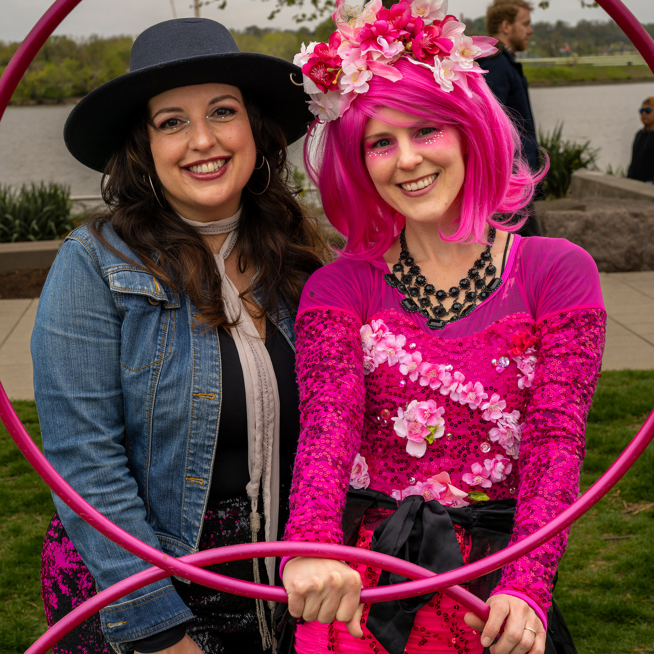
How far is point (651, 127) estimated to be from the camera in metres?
11.4

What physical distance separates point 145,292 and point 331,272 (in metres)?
0.54

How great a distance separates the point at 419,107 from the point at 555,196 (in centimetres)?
1091

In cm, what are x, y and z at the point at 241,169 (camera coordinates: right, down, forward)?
(-27, -50, 230)

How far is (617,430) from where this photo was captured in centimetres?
507

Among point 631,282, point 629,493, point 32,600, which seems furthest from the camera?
point 631,282

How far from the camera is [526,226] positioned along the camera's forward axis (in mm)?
4777

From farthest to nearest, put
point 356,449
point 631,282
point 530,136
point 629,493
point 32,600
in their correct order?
point 631,282
point 530,136
point 629,493
point 32,600
point 356,449

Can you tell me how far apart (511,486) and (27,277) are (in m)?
7.89

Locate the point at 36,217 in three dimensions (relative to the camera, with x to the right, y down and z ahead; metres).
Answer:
(-4.01, -1.51, 10.09)

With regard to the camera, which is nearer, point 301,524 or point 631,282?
point 301,524

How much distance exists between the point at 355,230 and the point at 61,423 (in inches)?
39.6

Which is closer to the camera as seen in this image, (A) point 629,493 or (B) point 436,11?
(B) point 436,11

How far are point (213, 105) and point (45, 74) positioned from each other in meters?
13.9

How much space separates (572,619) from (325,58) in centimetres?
288

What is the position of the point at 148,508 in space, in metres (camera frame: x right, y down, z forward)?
(-0.54, 0.55, 2.20)

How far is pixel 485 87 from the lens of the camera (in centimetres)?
205

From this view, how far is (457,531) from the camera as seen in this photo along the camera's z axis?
6.34ft

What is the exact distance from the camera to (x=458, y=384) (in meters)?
1.94

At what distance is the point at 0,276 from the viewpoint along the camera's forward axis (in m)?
8.62

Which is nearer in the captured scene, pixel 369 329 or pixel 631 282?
pixel 369 329

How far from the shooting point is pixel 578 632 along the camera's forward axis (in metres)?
3.46

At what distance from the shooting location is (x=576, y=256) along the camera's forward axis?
6.40 feet
